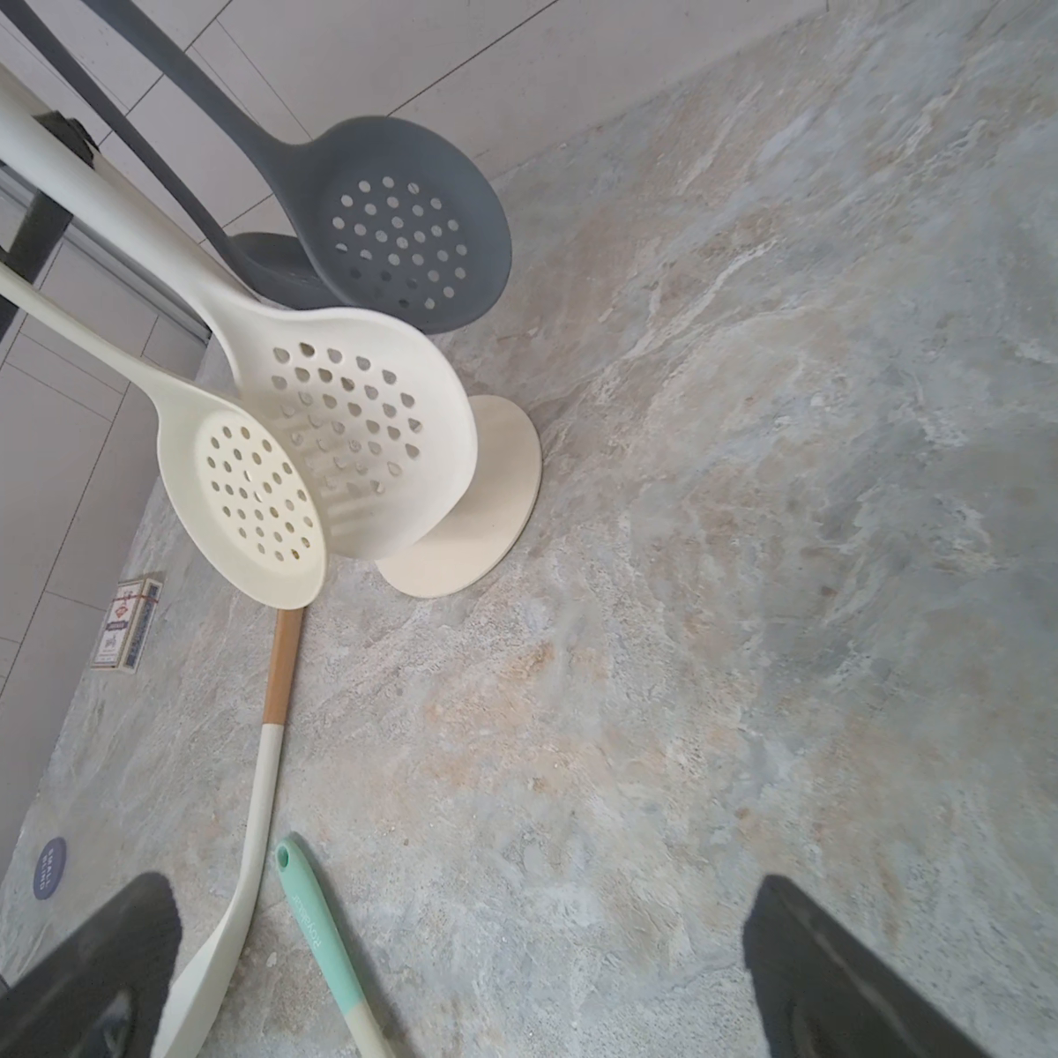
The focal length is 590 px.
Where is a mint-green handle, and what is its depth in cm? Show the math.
Location: (298, 879)
Edge pixels: (281, 841), (352, 1007)
Size in the image = √((352 − 281)² + (1007 − 841)²) = 181 px
True size ≈ 10.5 cm
Distance = focal length × true size ÷ size in the image = 590 × 10.5 ÷ 181 = 34.2 cm
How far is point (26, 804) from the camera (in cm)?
68.9
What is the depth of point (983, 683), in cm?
21.5
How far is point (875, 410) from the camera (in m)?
0.268
